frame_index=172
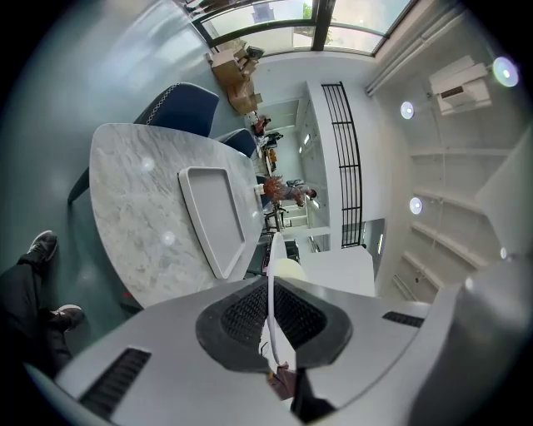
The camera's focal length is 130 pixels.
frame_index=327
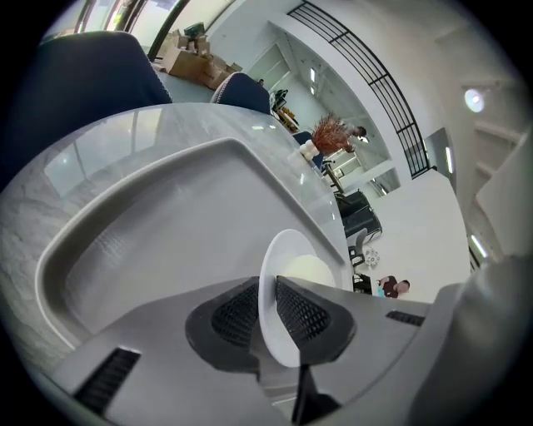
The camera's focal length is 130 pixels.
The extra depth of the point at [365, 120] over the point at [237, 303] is 8.3ft.
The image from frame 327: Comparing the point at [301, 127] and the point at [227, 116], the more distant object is the point at [301, 127].
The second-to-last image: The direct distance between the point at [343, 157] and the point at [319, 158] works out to 2.9ft.
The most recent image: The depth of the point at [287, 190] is 0.7ft.
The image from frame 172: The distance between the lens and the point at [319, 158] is 13.7ft.
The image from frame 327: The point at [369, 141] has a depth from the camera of 10.6ft.
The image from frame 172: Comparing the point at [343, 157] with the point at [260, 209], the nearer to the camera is the point at [260, 209].
